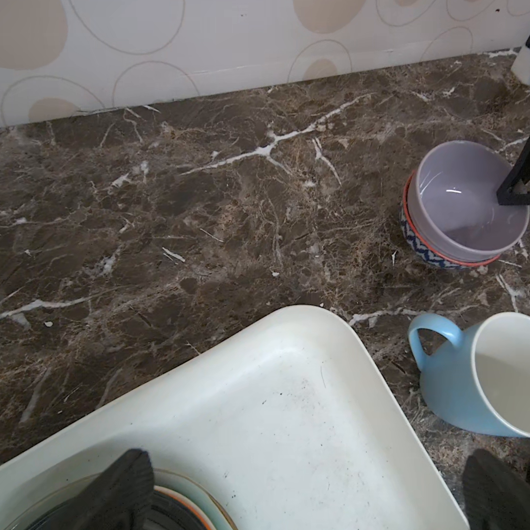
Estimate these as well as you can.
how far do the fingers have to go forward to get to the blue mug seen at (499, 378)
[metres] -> 0.171 m
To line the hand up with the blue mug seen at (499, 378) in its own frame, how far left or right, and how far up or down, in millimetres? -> Right: 179 mm, down: 124 mm
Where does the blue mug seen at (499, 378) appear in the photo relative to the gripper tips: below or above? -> Above
